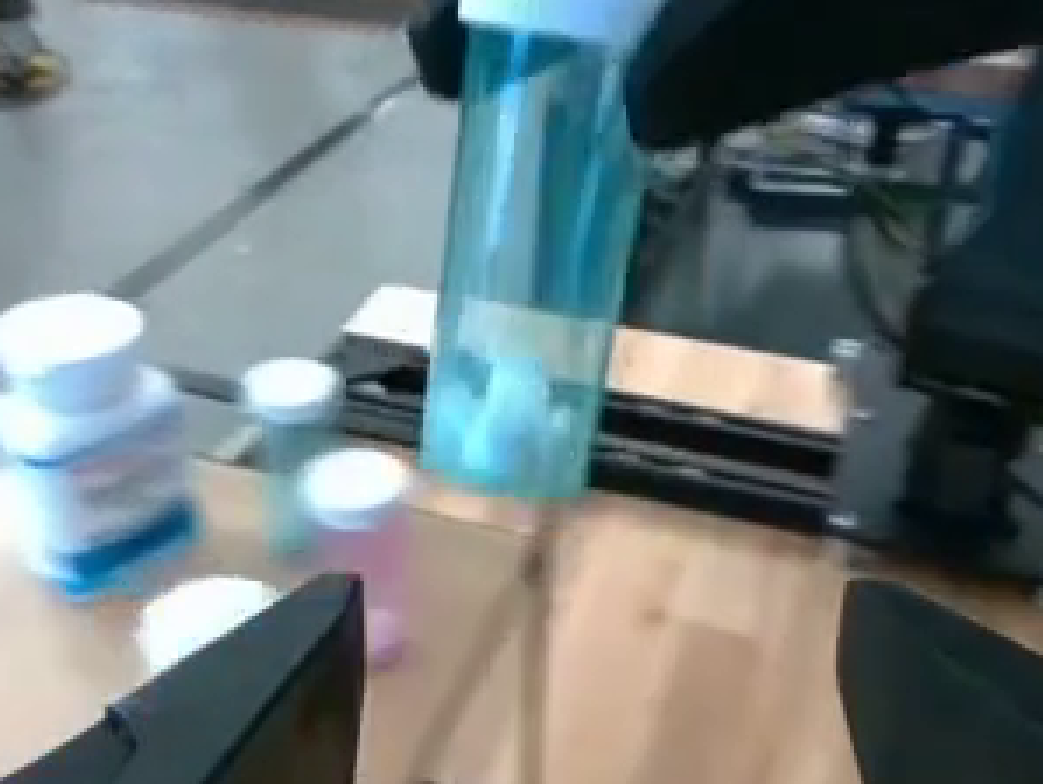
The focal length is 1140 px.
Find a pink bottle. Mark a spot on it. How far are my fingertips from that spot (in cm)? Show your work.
Where the fingertips would meet: at (627, 635), depth ~ 11.0 cm
Pink bottle: at (355, 481), depth ~ 30.4 cm
Forward = object depth - fingertip depth = 30.4 - 11.0 = 19.4 cm
Right of the fingertips ~ -5.5 cm
Down from the fingertips ~ -0.7 cm
Straight-line distance = sqrt(forward**2 + right**2 + down**2) = sqrt(19.4**2 + (-5.5)**2 + (-0.7)**2) = 20.2 cm
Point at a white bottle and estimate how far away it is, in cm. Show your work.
Pixel: (82, 407)
Edge pixels: (48, 300), (134, 581)
Apparent size = sqrt((134 - 48)**2 + (581 - 300)**2) = 294 px
True size ~ 8.9 cm
Distance = focal length * true size / apparent size = 1140 * 8.9 / 294 = 34.5 cm
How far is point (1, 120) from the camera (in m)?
3.45
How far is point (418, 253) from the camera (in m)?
2.72
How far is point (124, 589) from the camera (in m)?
0.35
